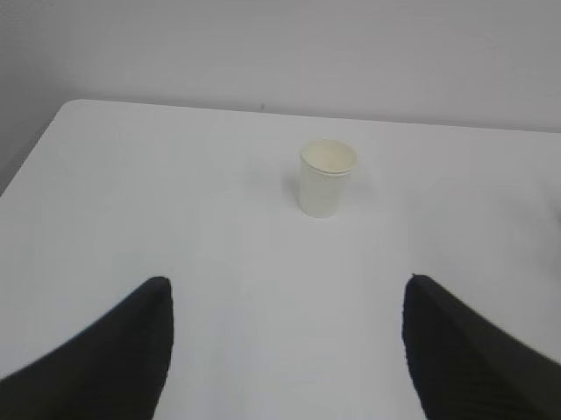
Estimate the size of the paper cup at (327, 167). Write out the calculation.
Real size ~ 10.2 cm
Opposite edges: (325, 217), (329, 139)
Size in the image = sqrt((329 - 325)**2 + (217 - 139)**2) = 78 px
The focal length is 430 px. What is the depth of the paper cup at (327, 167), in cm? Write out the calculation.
Depth = focal length * real size / size in the image = 430 * 10.2 / 78 = 56.2 cm
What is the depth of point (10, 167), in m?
0.82
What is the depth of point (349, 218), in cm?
57.4
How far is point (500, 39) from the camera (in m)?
0.69
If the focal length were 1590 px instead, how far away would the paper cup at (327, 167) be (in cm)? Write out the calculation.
Depth = focal length * real size / size in the image = 1590 * 10.2 / 78 = 207.9 cm
